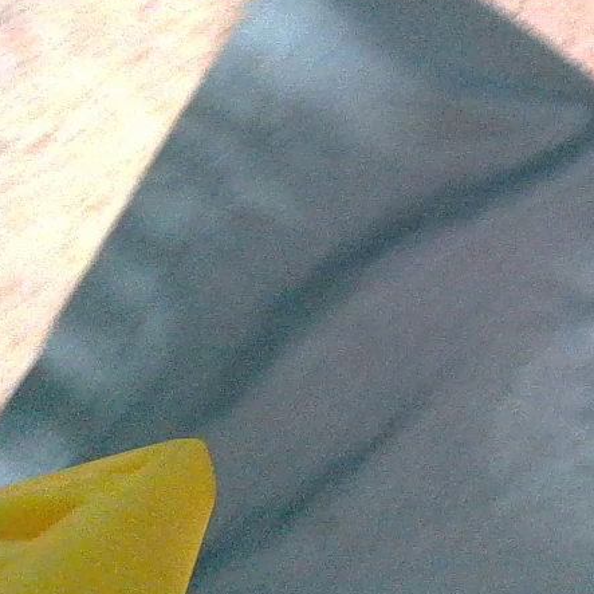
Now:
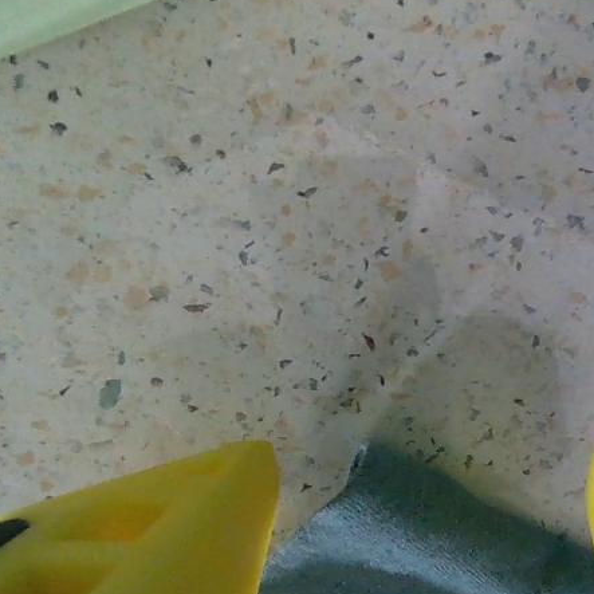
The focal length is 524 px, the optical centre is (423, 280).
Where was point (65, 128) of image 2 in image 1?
out of view
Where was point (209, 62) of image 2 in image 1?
out of view
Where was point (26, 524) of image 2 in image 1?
on the gripper
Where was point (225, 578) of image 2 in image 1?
on the gripper
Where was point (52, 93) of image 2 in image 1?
out of view
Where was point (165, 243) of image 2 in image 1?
out of view
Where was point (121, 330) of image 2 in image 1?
out of view
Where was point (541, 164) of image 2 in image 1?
out of view
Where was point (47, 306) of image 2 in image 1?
out of view
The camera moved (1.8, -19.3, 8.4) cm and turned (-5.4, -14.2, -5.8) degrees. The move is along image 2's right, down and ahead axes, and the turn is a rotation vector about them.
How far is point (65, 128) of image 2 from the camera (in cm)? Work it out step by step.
Match in image 1: out of view, so can't triangulate
Estimated depth ~ 8.5 cm
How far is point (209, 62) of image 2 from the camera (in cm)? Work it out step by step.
Match in image 1: out of view, so can't triangulate
Estimated depth ~ 8.7 cm
